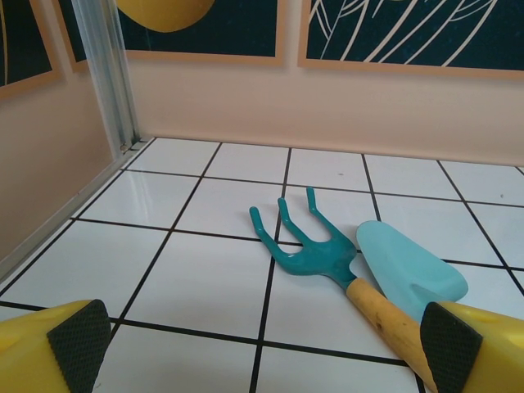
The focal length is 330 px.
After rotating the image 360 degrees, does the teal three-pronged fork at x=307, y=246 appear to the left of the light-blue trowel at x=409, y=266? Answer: yes
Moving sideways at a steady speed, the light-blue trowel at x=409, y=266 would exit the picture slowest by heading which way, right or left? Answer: left
